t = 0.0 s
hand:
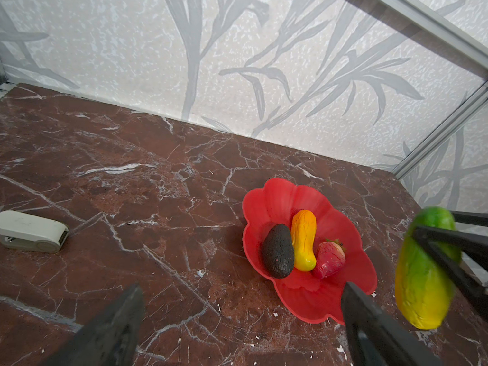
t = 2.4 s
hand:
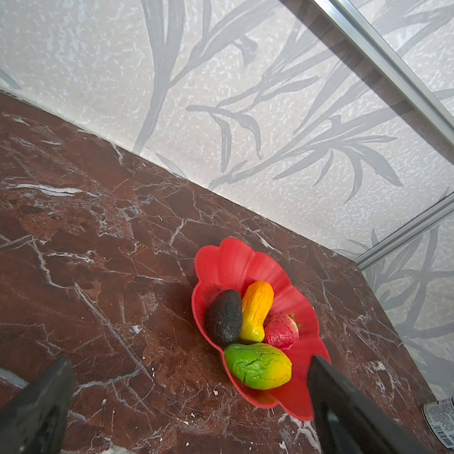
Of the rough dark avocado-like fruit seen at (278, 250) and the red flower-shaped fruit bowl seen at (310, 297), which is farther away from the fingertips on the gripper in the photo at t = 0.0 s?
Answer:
The red flower-shaped fruit bowl.
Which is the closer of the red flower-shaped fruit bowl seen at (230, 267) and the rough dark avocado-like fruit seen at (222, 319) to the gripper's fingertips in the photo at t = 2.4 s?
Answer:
The rough dark avocado-like fruit.
